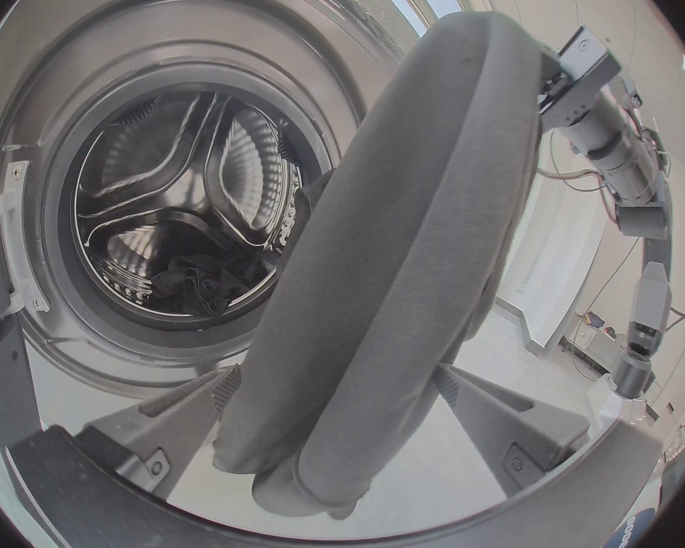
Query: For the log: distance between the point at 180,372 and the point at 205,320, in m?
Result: around 0.087 meters
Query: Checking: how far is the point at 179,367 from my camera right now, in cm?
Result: around 19.8 centimeters
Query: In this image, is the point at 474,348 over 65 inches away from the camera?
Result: no
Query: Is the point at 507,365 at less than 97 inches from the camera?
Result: yes
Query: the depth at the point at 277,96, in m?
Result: around 0.141 meters
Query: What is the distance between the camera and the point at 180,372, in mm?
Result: around 200 millimeters
